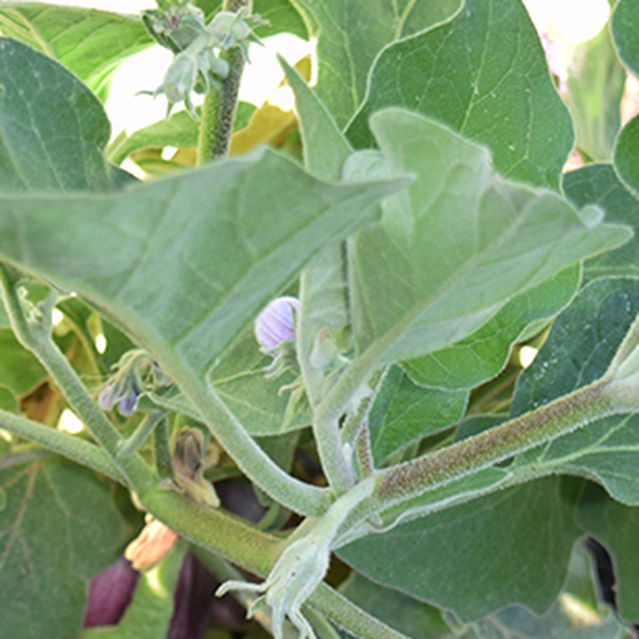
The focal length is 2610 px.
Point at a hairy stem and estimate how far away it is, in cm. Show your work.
Position in the image: (496, 442)
Endpoints: (374, 494), (613, 393)
Size in the image = √((613 − 374)² + (494 − 393)²) = 259 px
True size ≈ 7.8 cm
Distance = focal length × true size ÷ size in the image = 2610 × 7.8 ÷ 259 = 78.6 cm
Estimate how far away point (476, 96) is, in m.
0.770
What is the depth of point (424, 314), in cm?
69.7
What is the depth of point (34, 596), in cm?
93.1
